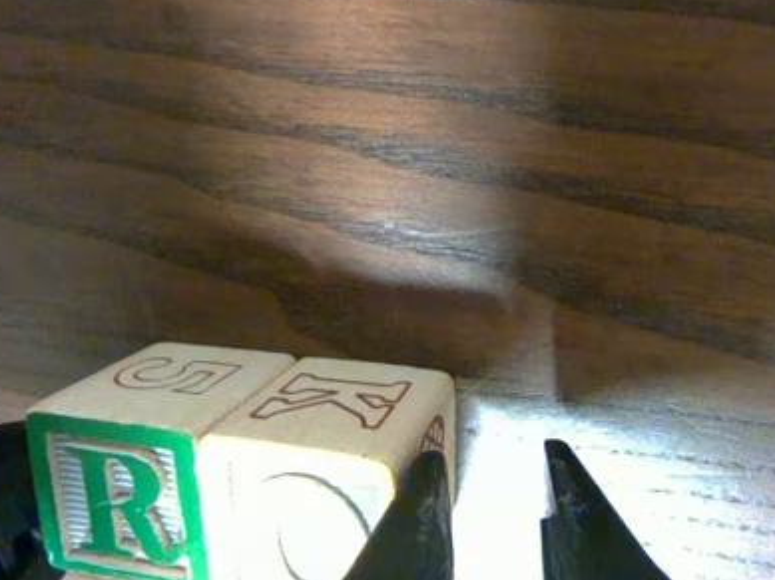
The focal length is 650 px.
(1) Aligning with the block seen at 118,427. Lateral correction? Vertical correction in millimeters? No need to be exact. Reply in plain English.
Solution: You'd go 51 mm left and 12 mm up.
